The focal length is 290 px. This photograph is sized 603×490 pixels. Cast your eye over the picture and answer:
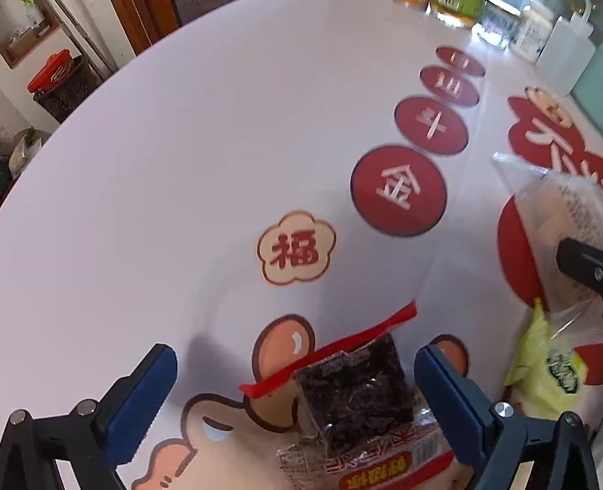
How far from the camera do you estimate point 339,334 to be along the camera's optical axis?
4.67 inches

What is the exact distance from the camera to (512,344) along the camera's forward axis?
112 millimetres

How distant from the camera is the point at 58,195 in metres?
0.158

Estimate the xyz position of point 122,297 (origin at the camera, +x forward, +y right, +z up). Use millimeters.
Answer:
(127, -94, -26)

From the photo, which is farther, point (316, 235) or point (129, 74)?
point (129, 74)

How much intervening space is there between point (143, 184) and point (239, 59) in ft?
0.456

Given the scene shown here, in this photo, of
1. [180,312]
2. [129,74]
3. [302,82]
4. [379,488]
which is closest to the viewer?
[379,488]

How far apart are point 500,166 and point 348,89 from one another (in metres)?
0.118

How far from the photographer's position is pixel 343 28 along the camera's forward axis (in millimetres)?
228

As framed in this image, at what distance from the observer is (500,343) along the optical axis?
11.3 cm

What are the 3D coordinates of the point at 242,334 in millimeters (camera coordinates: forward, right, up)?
(120, -26, -39)

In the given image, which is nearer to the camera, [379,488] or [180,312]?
[379,488]

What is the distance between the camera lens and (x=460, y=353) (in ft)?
0.370

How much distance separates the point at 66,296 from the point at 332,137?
188 mm

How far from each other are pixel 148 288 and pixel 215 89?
0.152m

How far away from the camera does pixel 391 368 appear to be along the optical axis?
0.307ft

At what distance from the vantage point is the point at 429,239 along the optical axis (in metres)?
0.135

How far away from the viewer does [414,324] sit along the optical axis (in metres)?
0.119

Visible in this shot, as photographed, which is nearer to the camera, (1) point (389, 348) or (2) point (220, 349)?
(1) point (389, 348)

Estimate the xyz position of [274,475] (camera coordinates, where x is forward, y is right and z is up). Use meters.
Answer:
(0.094, -0.011, -0.099)

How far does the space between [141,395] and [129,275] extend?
7.8 cm

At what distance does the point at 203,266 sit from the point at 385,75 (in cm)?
19.3

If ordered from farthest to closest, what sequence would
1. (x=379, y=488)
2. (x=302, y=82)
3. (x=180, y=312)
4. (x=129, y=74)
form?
(x=129, y=74)
(x=302, y=82)
(x=180, y=312)
(x=379, y=488)
